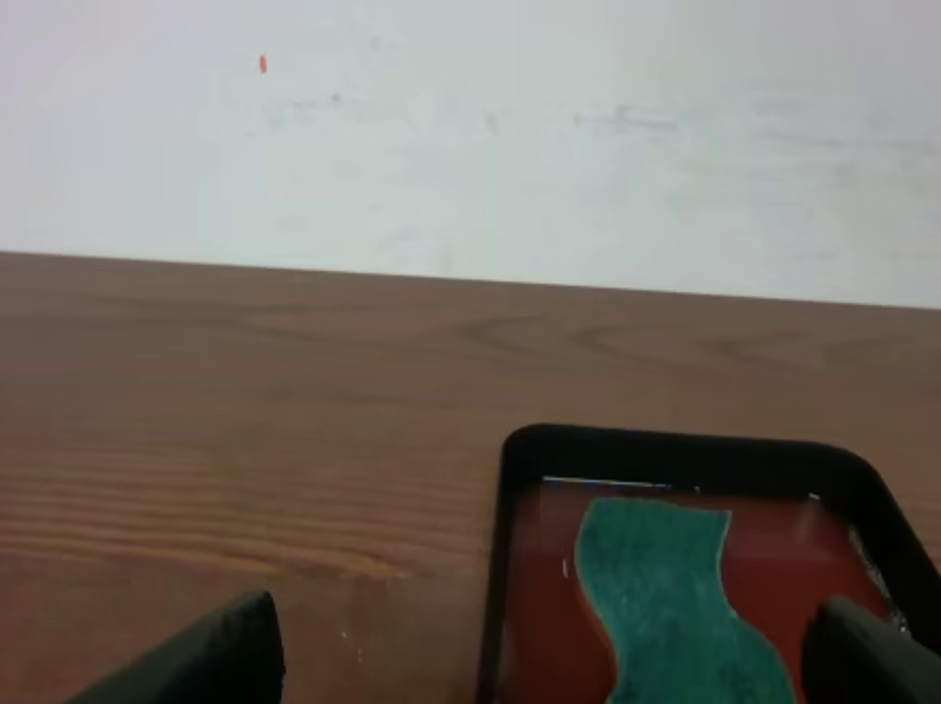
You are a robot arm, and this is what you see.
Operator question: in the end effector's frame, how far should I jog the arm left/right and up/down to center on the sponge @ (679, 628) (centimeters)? right 5.2, then down 13.1
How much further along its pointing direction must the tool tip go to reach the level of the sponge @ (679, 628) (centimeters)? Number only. 12.9
